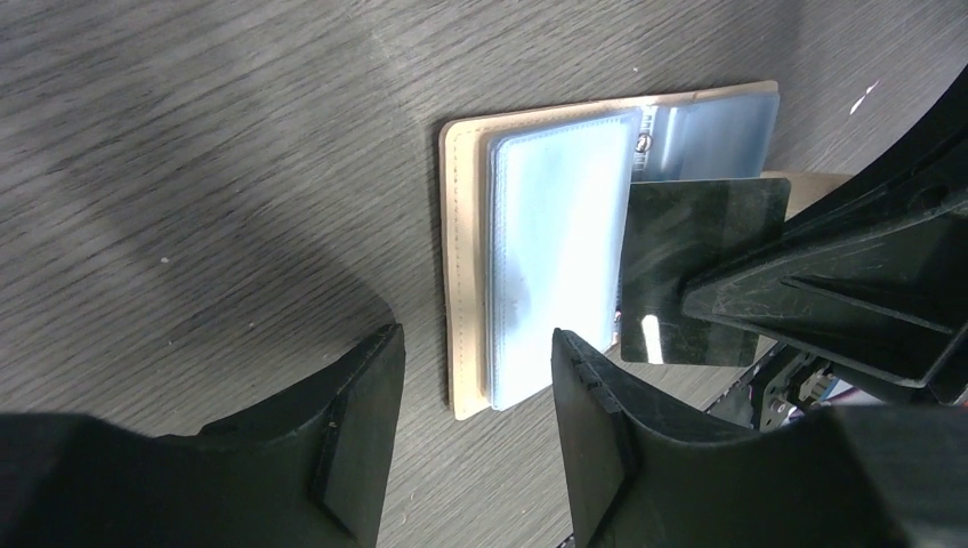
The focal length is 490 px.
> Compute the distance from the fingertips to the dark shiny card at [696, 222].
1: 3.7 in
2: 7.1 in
1
